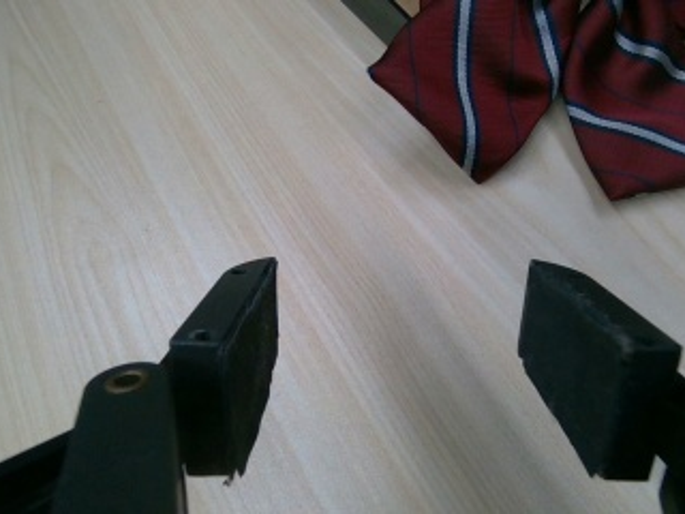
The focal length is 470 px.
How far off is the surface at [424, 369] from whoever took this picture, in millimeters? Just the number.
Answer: 160
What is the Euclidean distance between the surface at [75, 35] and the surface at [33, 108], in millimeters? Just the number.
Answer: 47
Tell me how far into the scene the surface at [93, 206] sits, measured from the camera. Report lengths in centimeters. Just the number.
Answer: 20.9
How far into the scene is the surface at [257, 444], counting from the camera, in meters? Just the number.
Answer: 0.161
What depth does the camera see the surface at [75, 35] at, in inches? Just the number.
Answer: 9.8
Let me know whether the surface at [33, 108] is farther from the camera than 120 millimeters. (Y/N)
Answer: Y
